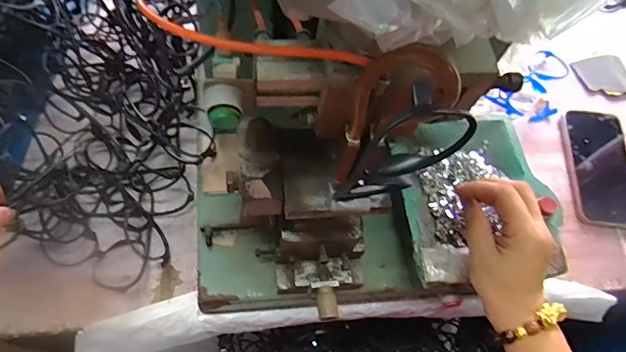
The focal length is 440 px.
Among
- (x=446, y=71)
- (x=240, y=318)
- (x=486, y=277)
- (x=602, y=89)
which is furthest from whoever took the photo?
(x=602, y=89)

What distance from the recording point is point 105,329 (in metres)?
0.424

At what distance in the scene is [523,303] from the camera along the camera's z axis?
39.4 centimetres

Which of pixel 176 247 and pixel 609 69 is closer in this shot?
pixel 176 247

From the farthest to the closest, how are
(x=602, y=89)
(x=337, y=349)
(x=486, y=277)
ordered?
(x=602, y=89) → (x=337, y=349) → (x=486, y=277)

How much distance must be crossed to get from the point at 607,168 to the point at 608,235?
92 mm

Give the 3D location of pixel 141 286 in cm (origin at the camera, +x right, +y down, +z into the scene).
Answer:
(-18.1, 11.6, 44.6)

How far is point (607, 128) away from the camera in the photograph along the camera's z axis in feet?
1.999

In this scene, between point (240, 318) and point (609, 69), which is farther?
point (609, 69)

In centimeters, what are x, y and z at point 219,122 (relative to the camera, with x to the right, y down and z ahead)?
(-5.3, -3.0, 24.7)

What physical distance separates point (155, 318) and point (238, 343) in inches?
7.14

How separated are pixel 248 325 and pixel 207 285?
0.073 meters

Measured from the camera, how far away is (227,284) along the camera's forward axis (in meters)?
0.421

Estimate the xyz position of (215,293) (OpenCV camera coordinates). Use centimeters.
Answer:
(-9.5, 11.4, 41.5)

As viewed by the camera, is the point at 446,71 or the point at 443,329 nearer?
the point at 446,71

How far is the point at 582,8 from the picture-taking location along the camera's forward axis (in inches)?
5.87

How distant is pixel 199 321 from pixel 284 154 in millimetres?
221

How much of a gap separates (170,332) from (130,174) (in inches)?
7.11

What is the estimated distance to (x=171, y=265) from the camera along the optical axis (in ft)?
1.517

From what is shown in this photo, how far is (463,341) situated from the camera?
636 millimetres

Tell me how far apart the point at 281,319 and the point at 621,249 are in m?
0.413

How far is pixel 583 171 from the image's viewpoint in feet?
1.951

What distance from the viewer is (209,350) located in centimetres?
59.1
